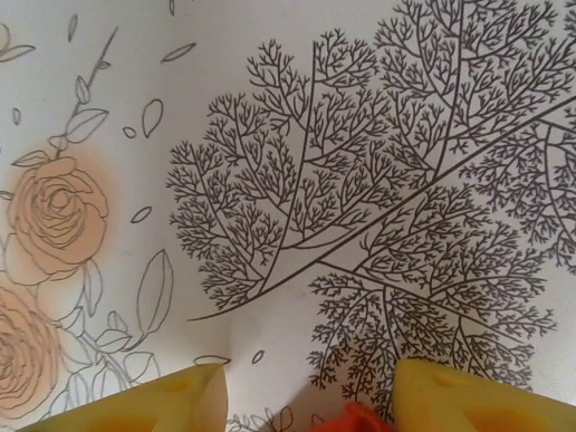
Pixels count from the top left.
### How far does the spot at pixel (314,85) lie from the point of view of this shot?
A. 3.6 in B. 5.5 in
A.

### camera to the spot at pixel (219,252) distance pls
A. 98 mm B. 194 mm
A.

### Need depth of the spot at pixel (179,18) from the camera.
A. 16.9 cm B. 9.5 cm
B.

